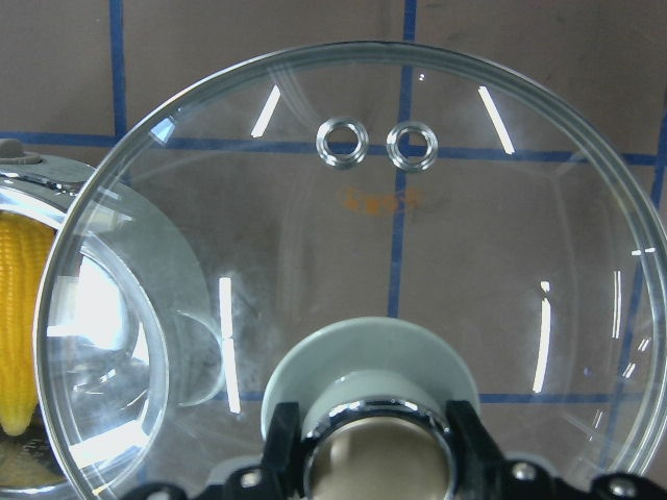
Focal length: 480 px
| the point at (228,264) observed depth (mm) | 265 |
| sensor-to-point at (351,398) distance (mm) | 133 |
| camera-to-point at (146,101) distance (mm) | 405 |
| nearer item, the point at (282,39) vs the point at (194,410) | point at (194,410) |
